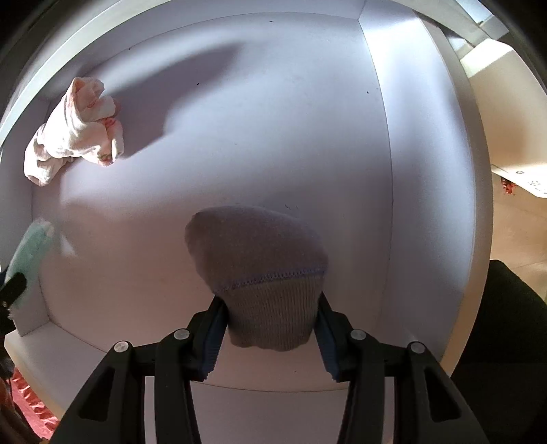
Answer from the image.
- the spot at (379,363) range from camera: 5.2 cm.
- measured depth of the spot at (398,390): 4.9 cm.
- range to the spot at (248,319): 8.7 cm.
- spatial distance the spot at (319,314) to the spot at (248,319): 3.2 cm.
